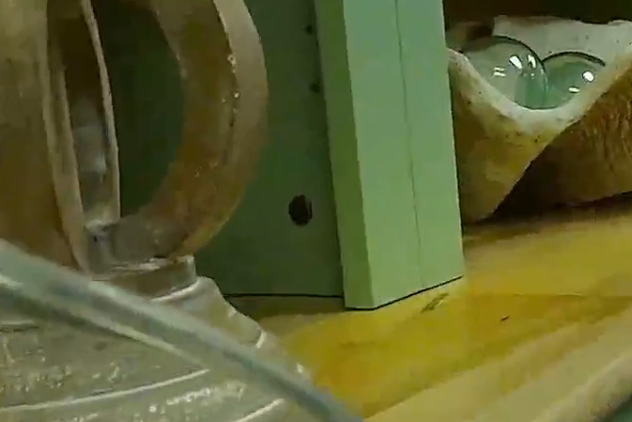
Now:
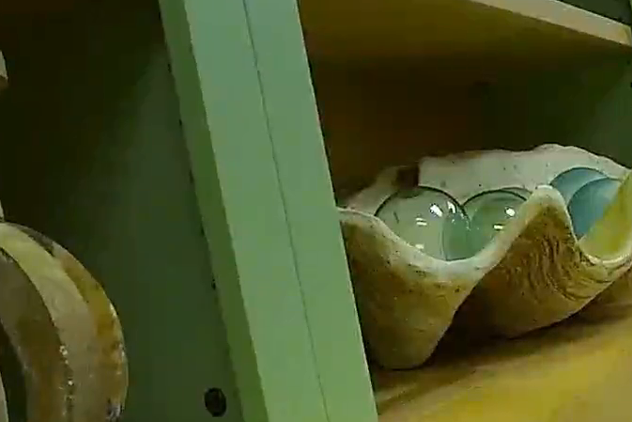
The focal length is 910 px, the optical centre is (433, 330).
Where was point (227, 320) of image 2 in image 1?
[331, 118]
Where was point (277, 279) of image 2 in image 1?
[384, 83]
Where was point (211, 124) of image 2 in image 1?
out of view
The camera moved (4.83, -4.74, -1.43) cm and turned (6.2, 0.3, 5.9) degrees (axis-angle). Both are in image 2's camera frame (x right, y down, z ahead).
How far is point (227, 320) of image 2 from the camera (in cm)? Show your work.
Match in image 1: (331, 118)
Lens distortion: small
With the camera's turn undone = (331, 118) rotated by (-6.2, -0.3, -5.9) degrees = (312, 231)
Shift in y = 231 - 320 = -89 px
Pixels from centre = 231 - 330 = -99 px
Depth = (focal length * move down - pixels from centre * move ahead) / shift = (910 * (-4.74) - (-99) * (-1.43)) / (-89) = (-4313.4 - 141.57) / (-89) = -4454.97 / (-89) = 50.1 cm
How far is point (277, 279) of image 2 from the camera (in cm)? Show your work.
Match in image 1: (384, 83)
Lens distortion: small
With the camera's turn undone = (384, 83) rotated by (-6.2, -0.3, -5.9) degrees = (361, 192)
Shift in y = 192 - 279 = -87 px
Pixels from centre = 192 - 330 = -138 px
Depth = (focal length * move down - pixels from centre * move ahead) / shift = (910 * (-4.74) - (-138) * (-1.43)) / (-87) = (-4313.4 - 197.34) / (-87) = -4510.74 / (-87) = 51.8 cm
